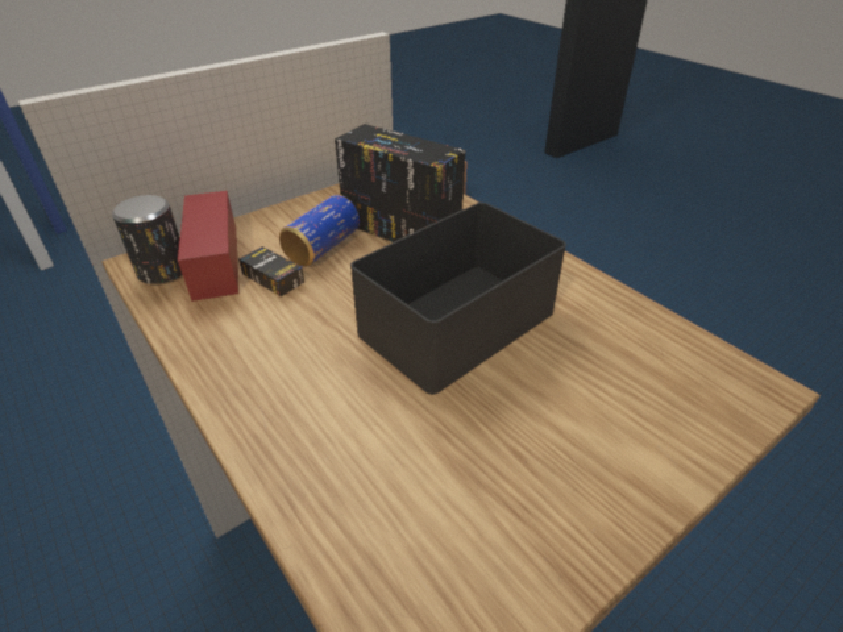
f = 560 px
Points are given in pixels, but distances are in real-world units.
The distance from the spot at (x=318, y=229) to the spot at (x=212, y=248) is 15.0 centimeters.
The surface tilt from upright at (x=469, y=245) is 0°.
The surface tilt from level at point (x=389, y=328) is 90°.
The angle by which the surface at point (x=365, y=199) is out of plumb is 0°.
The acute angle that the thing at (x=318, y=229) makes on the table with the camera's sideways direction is 59°.
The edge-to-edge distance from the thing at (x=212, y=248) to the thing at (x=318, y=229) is 6.7 centimeters.
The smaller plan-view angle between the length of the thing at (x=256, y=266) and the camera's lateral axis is 39°.
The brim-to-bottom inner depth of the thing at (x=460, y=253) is 10.7 centimeters.
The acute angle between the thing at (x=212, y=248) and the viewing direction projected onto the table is 15°.
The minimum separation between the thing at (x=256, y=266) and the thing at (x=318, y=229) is 1.7 centimeters.
